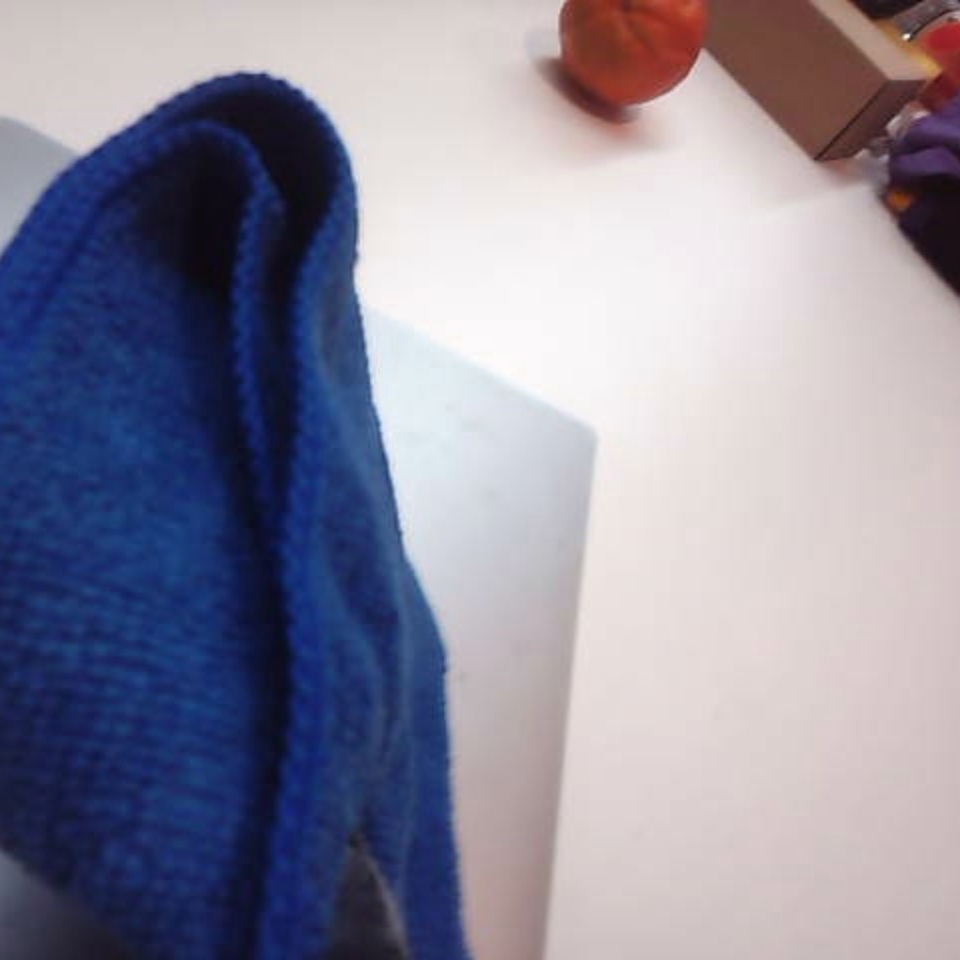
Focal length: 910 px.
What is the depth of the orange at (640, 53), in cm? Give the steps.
True size: about 7.5 cm
Opposite edges: (563, 53), (699, 53)
Apparent size = 699 - 563 = 136 px
Distance = focal length * true size / apparent size = 910 * 7.5 / 136 = 50.2 cm
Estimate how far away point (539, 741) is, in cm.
24.9
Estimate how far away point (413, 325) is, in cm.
35.6
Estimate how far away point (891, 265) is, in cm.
59.4
